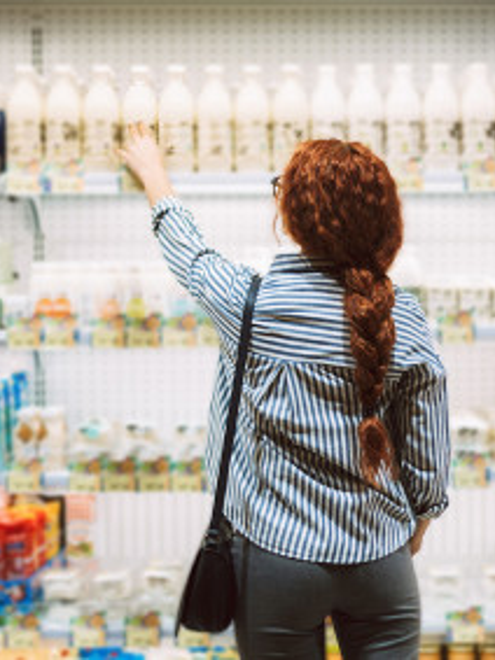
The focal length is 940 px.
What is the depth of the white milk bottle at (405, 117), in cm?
287.7
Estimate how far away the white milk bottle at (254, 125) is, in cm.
285.4
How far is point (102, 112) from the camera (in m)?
2.832
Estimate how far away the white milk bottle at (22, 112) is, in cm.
283.6
